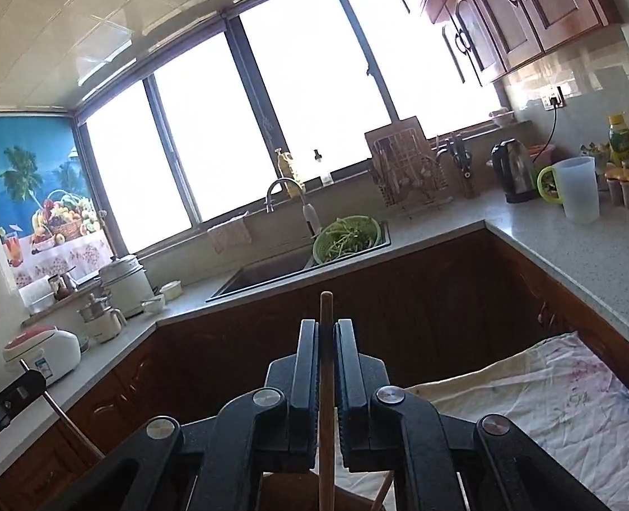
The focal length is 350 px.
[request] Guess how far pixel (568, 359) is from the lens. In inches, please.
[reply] Approximately 15.9 in.
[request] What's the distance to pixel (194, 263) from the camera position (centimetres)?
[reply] Approximately 194.1 cm.
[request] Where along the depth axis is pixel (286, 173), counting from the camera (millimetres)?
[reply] Approximately 1725 mm.
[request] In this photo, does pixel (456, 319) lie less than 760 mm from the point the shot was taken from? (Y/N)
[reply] N.
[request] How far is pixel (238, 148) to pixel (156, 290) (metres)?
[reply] Approximately 1.008 m.
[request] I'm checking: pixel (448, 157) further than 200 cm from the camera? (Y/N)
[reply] N.
